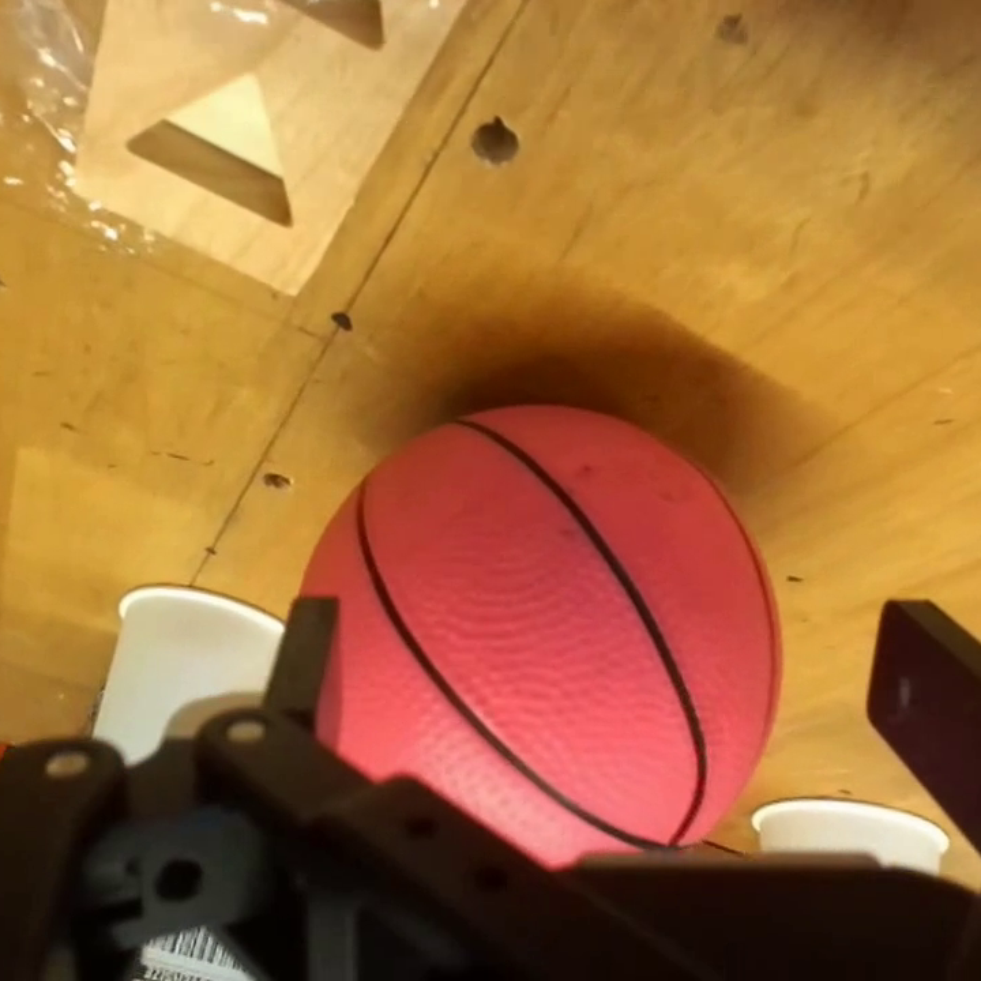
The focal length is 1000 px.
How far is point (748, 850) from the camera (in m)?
0.553
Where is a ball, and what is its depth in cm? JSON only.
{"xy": [555, 600], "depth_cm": 19.6}
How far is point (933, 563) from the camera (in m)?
0.287
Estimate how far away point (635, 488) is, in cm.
20.9
